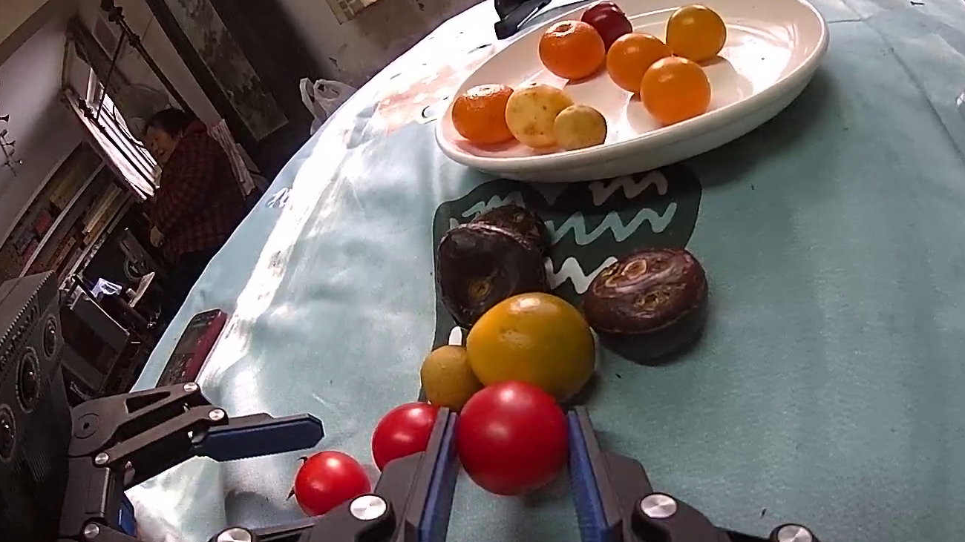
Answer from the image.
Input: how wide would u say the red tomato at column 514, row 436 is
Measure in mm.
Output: approximately 28 millimetres
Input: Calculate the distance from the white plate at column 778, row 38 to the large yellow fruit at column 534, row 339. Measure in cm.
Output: approximately 25.5 centimetres
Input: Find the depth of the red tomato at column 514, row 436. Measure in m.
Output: approximately 0.107 metres
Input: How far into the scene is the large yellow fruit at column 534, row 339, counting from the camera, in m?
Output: approximately 0.136 metres
